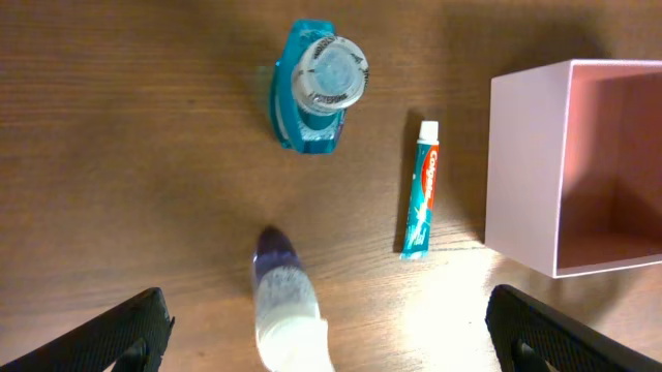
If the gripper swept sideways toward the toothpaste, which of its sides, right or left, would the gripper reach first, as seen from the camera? Left.
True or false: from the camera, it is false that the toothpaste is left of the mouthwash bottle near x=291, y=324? True.
